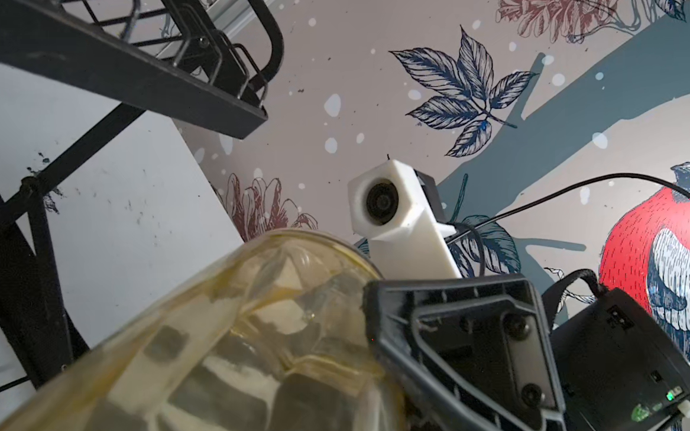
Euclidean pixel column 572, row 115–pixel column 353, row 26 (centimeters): 36.5
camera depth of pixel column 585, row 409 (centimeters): 18.0
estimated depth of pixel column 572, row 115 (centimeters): 57.7
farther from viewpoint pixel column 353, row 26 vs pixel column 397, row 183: pixel column 353, row 26
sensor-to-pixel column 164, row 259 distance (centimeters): 48.3
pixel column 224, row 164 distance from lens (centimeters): 74.7
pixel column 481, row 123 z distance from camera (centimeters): 61.5
